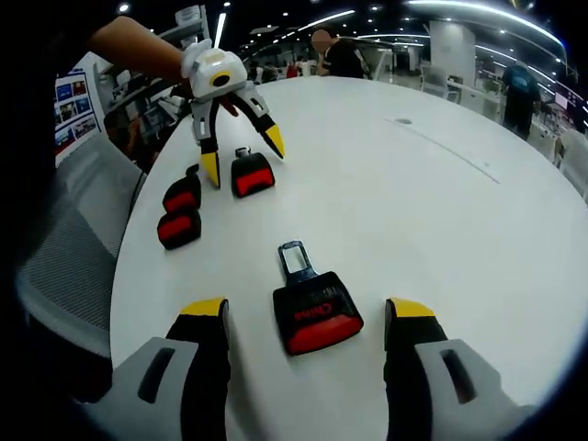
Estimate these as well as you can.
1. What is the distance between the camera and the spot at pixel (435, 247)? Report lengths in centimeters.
Roughly 14.4 centimeters.
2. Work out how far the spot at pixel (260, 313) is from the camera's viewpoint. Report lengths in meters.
Roughly 0.132 meters.
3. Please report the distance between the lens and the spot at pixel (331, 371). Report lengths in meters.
Roughly 0.095 meters.
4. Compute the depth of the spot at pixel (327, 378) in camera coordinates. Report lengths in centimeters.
Roughly 9.1 centimeters.
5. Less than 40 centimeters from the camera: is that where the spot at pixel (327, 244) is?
Yes.
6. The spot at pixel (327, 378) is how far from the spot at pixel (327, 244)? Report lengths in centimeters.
Roughly 11.1 centimeters.
